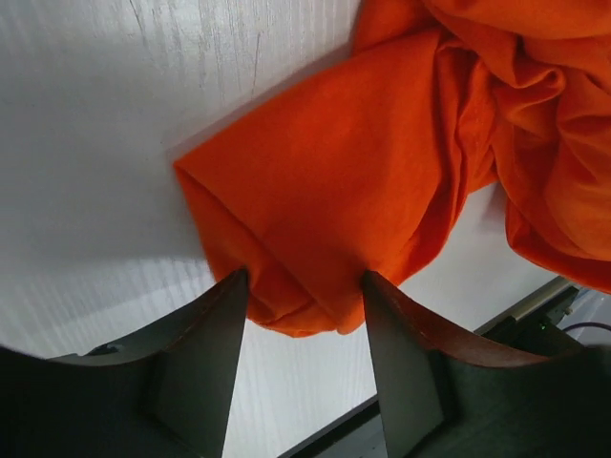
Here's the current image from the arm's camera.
**Seen from the camera, which is farther off, the spot at pixel (442, 318) or the spot at pixel (237, 132)?**
The spot at pixel (237, 132).

**Depth difference? the spot at pixel (174, 230) vs. the spot at pixel (169, 81). Give it in centimeters. Roughly is fine.**
3 centimeters.

**Report the point-to-point distance between the spot at pixel (174, 230) and the spot at pixel (169, 81). Give it in centimeters. Roughly is fine.**
5 centimeters.

